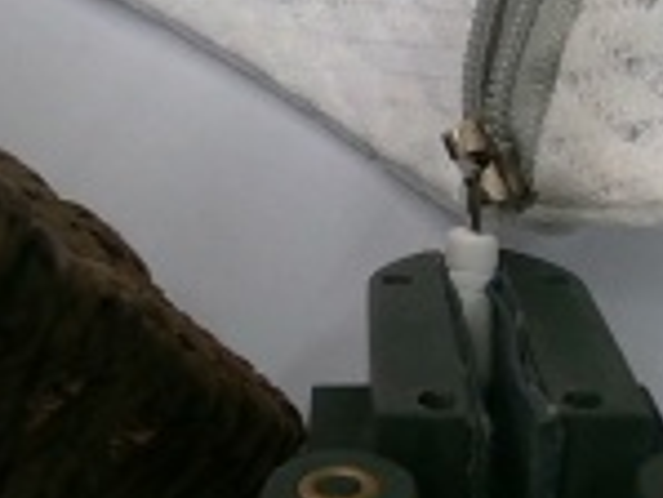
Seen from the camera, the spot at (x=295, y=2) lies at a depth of 15 centimeters.
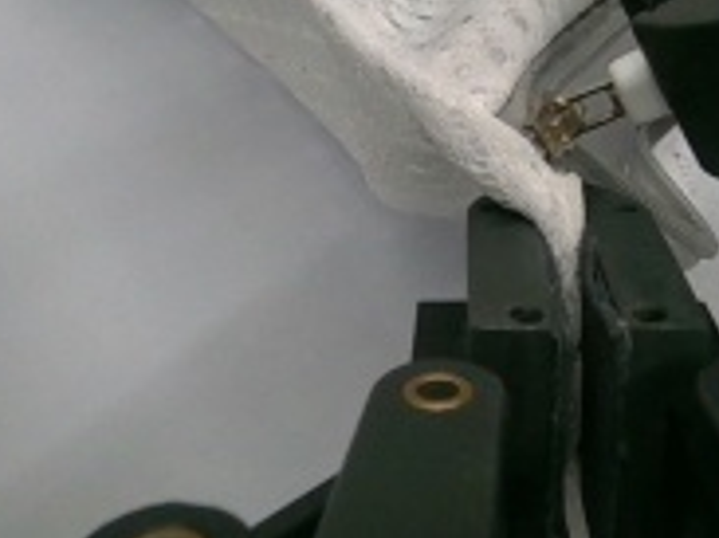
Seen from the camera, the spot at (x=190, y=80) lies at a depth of 16 centimeters.
